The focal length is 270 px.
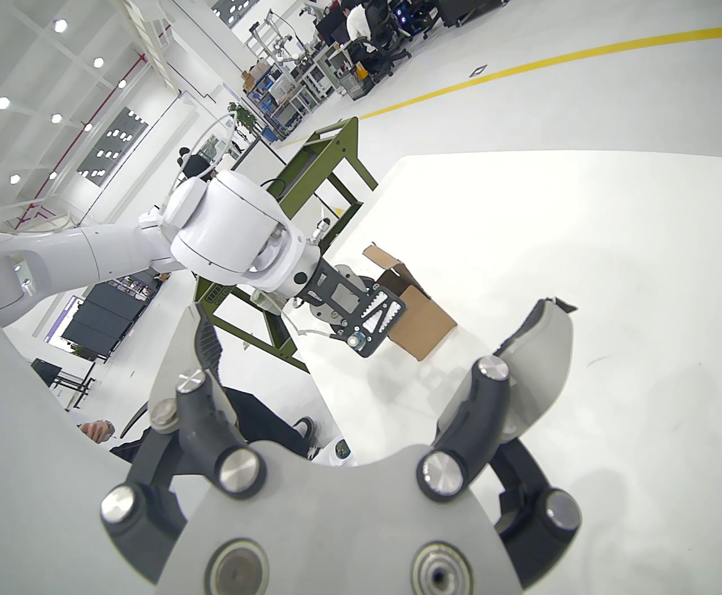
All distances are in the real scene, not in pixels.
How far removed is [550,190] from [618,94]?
1.377 metres

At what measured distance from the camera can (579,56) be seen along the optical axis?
140.2cm

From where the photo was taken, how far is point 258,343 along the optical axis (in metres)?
0.895

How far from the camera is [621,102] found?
1065mm

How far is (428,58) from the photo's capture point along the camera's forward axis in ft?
10.194

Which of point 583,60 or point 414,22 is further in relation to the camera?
point 414,22

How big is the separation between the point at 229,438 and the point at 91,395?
17.191 ft

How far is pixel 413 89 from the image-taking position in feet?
9.568

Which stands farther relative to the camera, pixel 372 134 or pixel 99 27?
pixel 99 27

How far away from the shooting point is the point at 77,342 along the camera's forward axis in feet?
12.722

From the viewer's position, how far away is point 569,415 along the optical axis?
25.9 centimetres

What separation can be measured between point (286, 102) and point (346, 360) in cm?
594.9

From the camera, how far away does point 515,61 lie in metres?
1.835

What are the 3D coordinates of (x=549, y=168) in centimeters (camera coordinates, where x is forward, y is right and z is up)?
(42.4, 33.7, 19.4)

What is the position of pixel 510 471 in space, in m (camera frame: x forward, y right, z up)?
(0.072, 0.047, -0.053)

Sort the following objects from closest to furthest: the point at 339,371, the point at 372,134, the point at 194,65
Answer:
the point at 339,371 → the point at 372,134 → the point at 194,65

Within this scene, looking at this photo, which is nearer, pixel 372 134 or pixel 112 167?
pixel 372 134

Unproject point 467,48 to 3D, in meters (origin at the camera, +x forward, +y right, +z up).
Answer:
(2.549, 1.219, 2.387)

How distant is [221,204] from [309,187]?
573 mm

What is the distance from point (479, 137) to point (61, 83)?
625.7 cm

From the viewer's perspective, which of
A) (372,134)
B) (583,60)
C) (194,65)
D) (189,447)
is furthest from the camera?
(194,65)

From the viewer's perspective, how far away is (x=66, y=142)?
4529 millimetres

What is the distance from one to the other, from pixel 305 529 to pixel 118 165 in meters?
7.015
